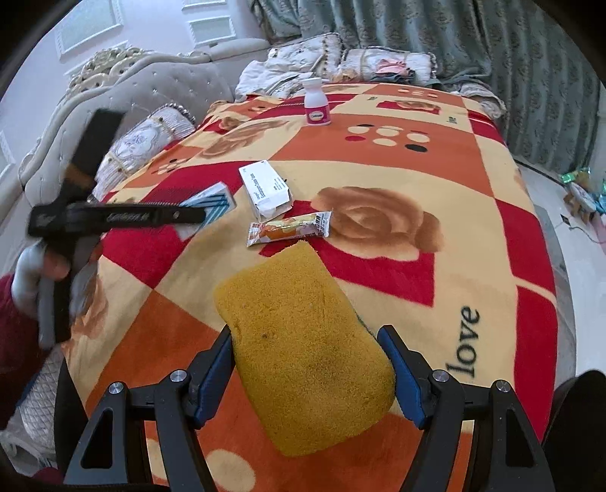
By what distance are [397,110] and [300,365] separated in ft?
1.933

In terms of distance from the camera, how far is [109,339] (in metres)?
0.187

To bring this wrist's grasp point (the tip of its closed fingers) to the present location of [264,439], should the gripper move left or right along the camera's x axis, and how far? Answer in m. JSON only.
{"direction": "left", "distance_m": 0.027}

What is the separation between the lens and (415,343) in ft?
0.465

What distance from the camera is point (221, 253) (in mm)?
232

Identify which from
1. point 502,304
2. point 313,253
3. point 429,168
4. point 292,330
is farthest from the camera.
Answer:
point 429,168

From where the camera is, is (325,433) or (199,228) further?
(199,228)

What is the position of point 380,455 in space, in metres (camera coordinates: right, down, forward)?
(0.045, 0.112, 0.102)

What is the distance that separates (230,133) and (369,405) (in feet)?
1.989

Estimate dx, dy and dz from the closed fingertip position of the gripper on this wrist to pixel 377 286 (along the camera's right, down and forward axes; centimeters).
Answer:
(5.6, -2.3, 4.6)

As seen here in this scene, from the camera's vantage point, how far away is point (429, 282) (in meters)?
0.167

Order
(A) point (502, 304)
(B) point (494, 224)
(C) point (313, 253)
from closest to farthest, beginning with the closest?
(C) point (313, 253) → (A) point (502, 304) → (B) point (494, 224)

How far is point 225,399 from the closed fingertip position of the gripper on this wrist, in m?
0.081

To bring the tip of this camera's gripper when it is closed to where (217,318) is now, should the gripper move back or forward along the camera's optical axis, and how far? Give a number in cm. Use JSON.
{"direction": "forward", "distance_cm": 5.5}

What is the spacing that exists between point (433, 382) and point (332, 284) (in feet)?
0.202

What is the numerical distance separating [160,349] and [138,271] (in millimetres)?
131

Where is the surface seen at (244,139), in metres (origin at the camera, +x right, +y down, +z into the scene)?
(-0.132, -0.283, 0.440)

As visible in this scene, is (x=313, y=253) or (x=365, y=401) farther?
(x=313, y=253)

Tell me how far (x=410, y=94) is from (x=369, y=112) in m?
0.305

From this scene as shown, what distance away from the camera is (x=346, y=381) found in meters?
0.083

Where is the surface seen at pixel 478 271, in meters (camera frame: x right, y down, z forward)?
(0.150, 0.002, 0.161)

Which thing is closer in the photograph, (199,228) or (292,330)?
(292,330)

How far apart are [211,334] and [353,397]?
0.135 metres

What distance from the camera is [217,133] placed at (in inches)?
27.15

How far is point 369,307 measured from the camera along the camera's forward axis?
0.165m

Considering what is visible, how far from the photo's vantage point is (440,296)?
0.517ft

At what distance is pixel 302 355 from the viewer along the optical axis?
0.294ft
